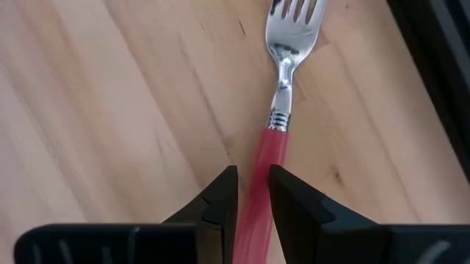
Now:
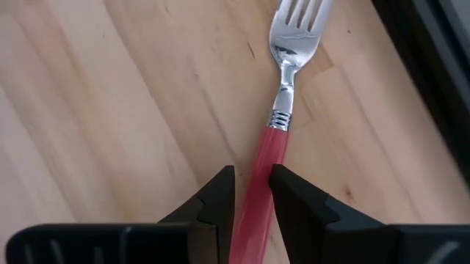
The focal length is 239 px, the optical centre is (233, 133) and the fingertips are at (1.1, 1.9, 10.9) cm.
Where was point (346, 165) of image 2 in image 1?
[338, 152]
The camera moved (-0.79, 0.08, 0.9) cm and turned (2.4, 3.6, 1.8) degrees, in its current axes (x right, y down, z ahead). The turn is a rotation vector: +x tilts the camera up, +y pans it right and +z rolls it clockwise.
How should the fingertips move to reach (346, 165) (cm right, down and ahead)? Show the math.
Match in image 1: (338, 152)
Lens distortion: small
With the camera's turn undone = (338, 152) rotated by (-2.4, -3.6, -1.8) degrees = (322, 158)
Shift in x = 322 - 346 = -24 px
Pixels from centre = 322 - 233 = 89 px
Depth = (focal length * move right - pixels from centre * move ahead) / shift = (239 * (-0.79) - 89 * 0.9) / (-24) = (-188.81 - 80.1) / (-24) = -268.91 / (-24) = 11.2 cm
Right of the camera = (x - centre x) * depth / focal length = (346 - 233) * 11.2 / 239 = 5.3 cm
Down from the camera = (y - centre y) * depth / focal length = (165 - 133) * 11.2 / 239 = 1.5 cm
Offset = (right, down, depth) - fingertips = (5.3, 1.5, 11.2) - (1.1, 1.9, 10.9) = (4.2, -0.4, 0.3) cm
Would the fingertips close on that exact spot? maybe
